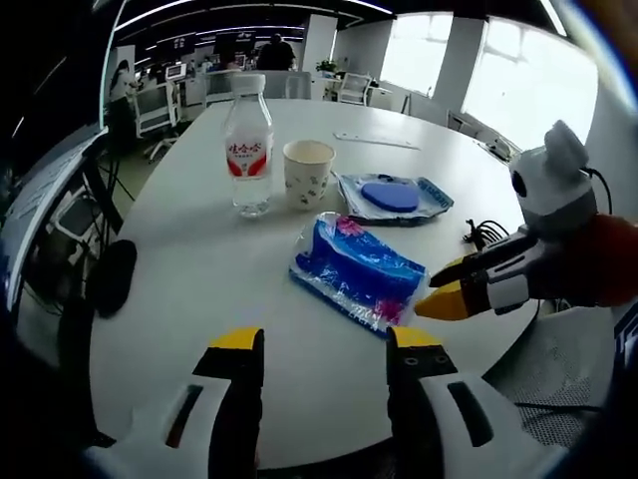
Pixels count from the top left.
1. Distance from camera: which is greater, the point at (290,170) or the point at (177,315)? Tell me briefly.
That would be the point at (290,170).
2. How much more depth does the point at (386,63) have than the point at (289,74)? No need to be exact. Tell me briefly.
238 cm behind.
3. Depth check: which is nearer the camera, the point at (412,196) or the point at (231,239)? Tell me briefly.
The point at (231,239) sits closer.
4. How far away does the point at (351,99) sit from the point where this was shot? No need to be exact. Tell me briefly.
It's 282 cm away.
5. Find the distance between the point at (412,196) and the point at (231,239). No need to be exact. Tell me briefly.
Around 30 cm.
